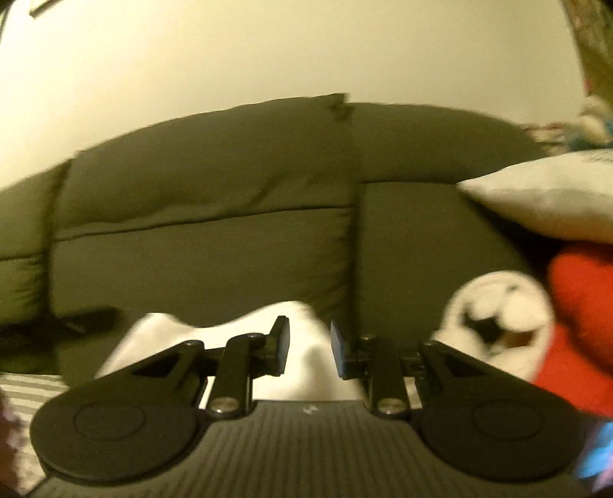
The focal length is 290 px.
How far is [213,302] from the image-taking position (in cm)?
35.3

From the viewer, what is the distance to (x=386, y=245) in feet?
1.31

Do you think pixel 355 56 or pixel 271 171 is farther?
pixel 355 56

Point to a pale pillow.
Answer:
(552,199)

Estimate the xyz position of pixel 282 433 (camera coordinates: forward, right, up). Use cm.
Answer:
(4.7, -0.5, -3.4)

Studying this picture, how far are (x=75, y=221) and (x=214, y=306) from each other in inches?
12.44

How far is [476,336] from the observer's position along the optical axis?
1.044ft

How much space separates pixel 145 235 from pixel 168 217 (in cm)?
4.6

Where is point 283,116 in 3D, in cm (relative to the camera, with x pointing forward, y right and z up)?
(40.3, -3.9, 21.4)

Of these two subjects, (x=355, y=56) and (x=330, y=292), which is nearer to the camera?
(x=330, y=292)

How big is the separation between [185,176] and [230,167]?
0.07 metres

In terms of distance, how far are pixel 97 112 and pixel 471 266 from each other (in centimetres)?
82.9

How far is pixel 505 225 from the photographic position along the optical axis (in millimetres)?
381

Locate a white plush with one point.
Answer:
[498, 321]

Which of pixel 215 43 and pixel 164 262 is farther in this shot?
pixel 215 43

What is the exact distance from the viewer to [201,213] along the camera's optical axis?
382mm

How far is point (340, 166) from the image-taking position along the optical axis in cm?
40.5

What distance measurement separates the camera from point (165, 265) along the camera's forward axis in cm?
36.2

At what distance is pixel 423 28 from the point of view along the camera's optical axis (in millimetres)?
502

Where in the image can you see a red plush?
[578, 299]
